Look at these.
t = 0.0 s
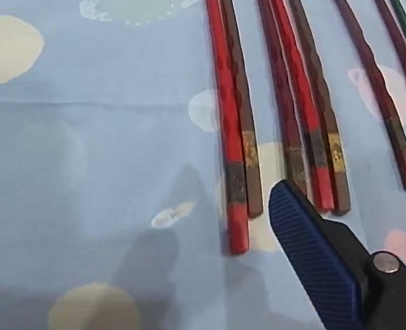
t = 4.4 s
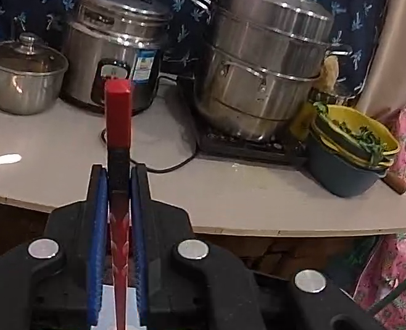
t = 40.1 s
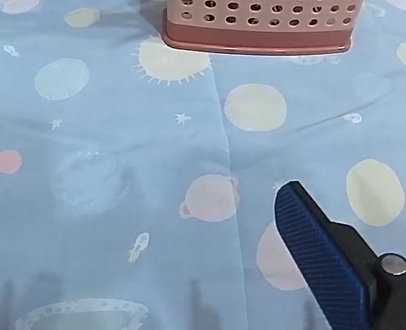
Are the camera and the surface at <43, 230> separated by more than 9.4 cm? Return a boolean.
True
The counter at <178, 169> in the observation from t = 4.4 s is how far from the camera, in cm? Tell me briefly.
I'd estimate 75.7 cm.
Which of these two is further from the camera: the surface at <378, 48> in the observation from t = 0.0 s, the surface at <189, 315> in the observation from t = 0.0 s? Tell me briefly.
The surface at <378, 48> in the observation from t = 0.0 s is the more distant one.
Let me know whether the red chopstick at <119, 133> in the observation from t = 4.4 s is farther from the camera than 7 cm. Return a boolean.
True
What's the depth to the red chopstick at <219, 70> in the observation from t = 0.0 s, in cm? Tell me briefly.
19.0 cm or so.
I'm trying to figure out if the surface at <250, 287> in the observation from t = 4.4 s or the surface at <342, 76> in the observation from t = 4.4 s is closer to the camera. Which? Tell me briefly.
It's the surface at <250, 287> in the observation from t = 4.4 s.
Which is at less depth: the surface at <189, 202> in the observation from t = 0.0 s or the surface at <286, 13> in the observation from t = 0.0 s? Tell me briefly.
The surface at <189, 202> in the observation from t = 0.0 s is closer.
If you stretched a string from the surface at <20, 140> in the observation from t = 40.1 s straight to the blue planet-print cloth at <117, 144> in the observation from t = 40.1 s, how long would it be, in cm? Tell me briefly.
That's roughly 7.2 cm.
